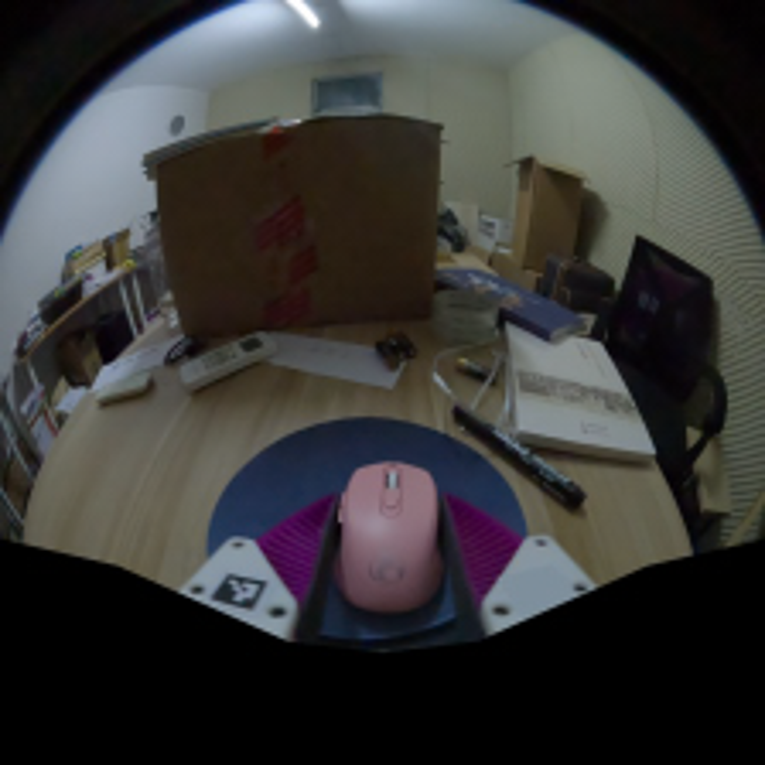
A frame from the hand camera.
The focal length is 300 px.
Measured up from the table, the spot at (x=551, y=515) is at 0 cm.
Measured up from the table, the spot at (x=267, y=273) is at 9 cm.
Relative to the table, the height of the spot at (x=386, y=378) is 0 cm.
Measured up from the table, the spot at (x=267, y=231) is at 16 cm.
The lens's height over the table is 20 cm.
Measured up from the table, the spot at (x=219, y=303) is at 6 cm.
